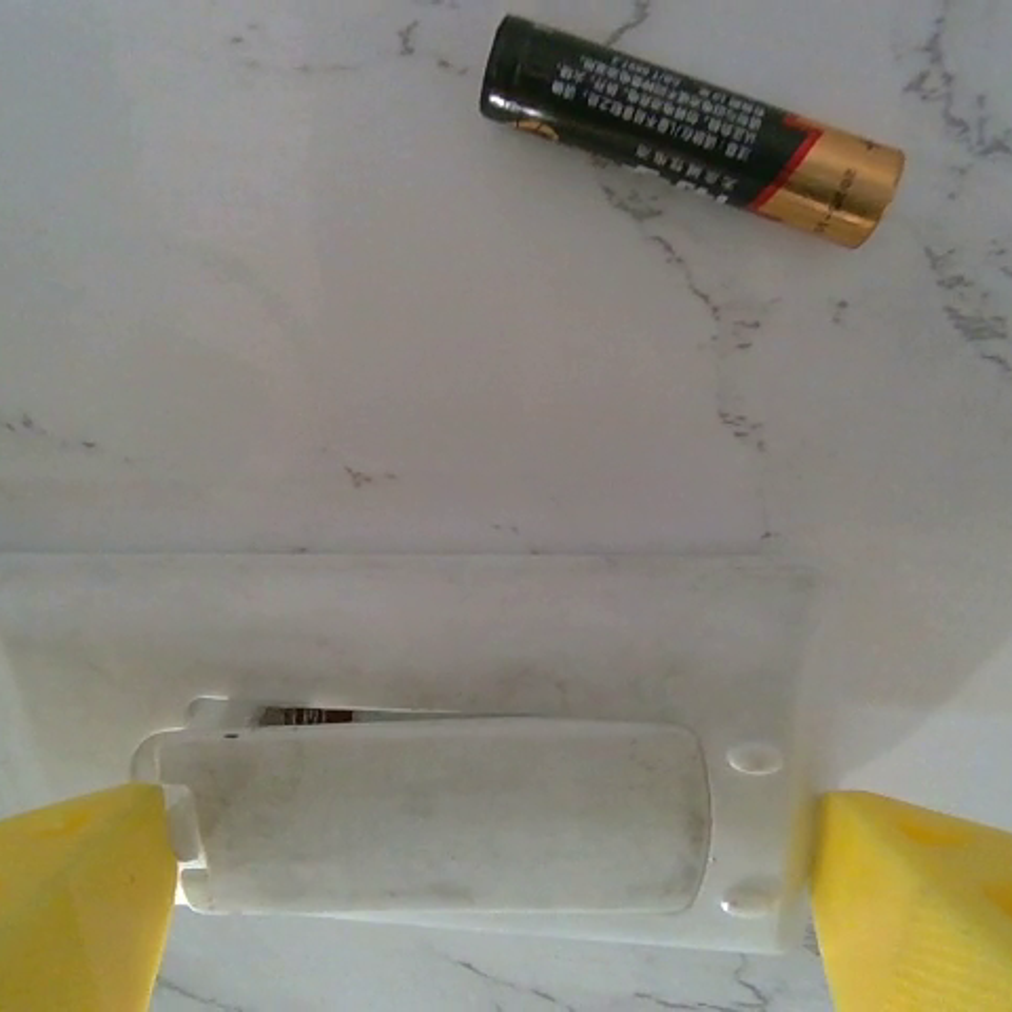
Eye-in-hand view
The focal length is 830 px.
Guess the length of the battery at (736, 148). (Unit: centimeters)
close to 4.2 centimeters
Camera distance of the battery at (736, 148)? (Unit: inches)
Close to 3.2 inches.
